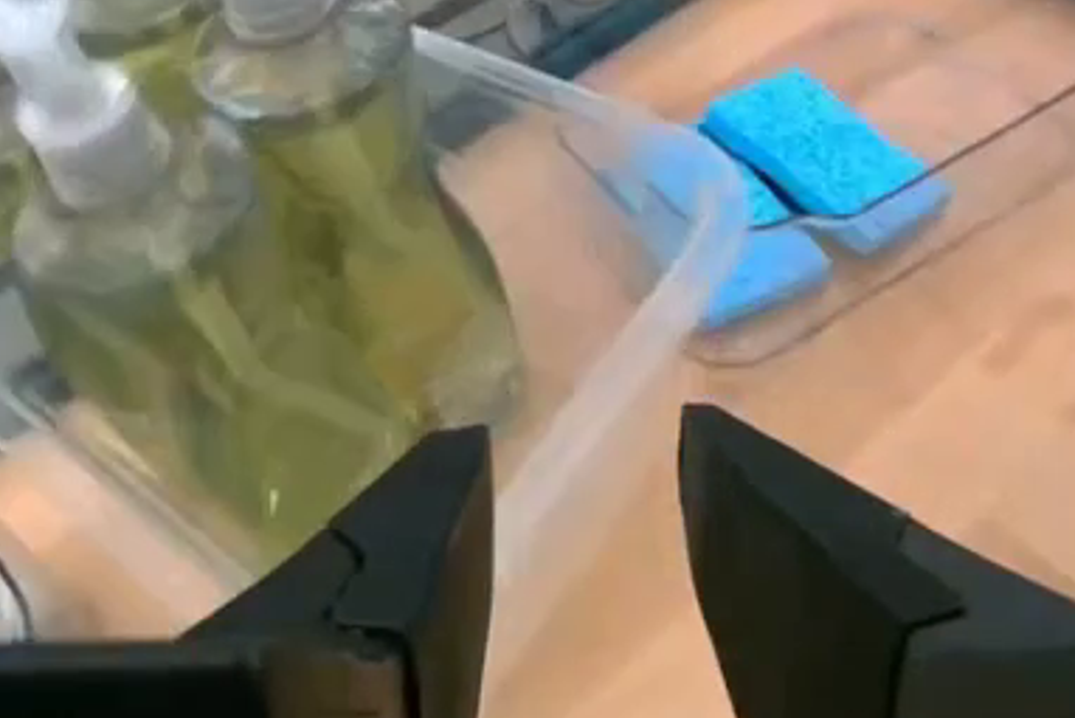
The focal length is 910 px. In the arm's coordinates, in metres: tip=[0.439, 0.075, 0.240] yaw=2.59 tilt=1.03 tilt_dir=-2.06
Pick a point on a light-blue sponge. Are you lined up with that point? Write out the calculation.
Light-blue sponge: pixel (780, 125)
Going straight down, the gripper lands: below the image
Offset right in the image ≈ 0.108 m
Offset up in the image ≈ 0.278 m
Image right, in the arm's axes = (cos(yaw), sin(yaw)) = (cos(2.59), sin(2.59)) = (-0.852, 0.524)
Image up, in the arm's axes = (-sin(yaw), cos(yaw)) = (-0.524, -0.852)
Move = offset right × image right + offset up × image up = 0.108 × (-0.852, 0.524) + 0.278 × (-0.524, -0.852) = (-0.238, -0.180) m
Goal = tip + move = (0.439, 0.075) + (-0.238, -0.180) = (0.201, -0.105) m
Distance to move = √((-0.238)² + (-0.180)²) = 0.298 m
Lined up (within 0.02 m)? 0.298 ≥ 0.02, so no
